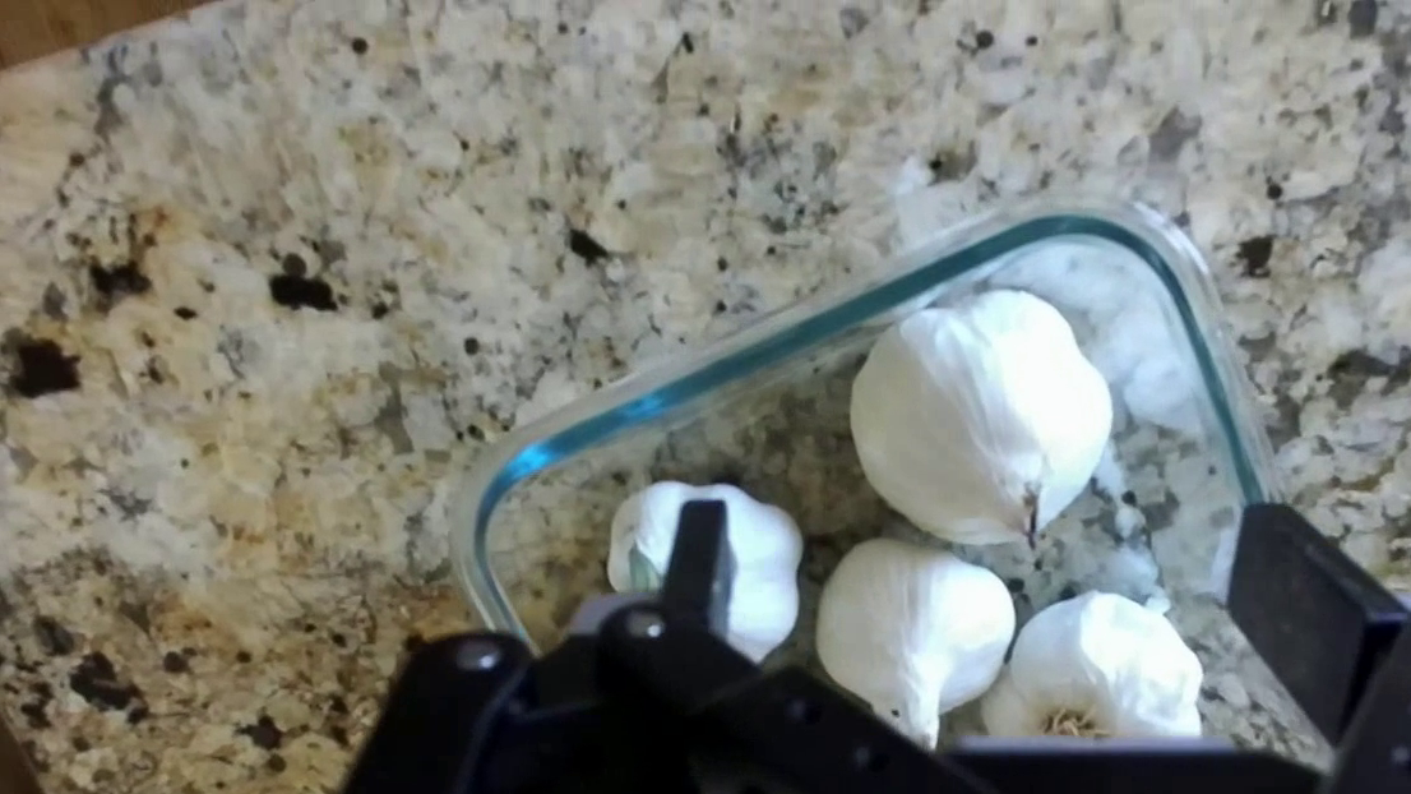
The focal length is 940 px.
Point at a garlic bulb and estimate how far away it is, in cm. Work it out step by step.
Location: (977, 391)
Edge pixels: (890, 504), (1069, 325)
Size in pixels = sqrt((1069 - 890)^2 + (504 - 325)^2) = 253 px
Real size: about 5.8 cm
Distance = focal length * real size / size in pixels = 940 * 5.8 / 253 = 21.5 cm
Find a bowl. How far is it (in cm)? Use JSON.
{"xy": [734, 416], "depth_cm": 25.0}
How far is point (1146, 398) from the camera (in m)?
0.245
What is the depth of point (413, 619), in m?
0.271
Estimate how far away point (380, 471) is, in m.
0.259
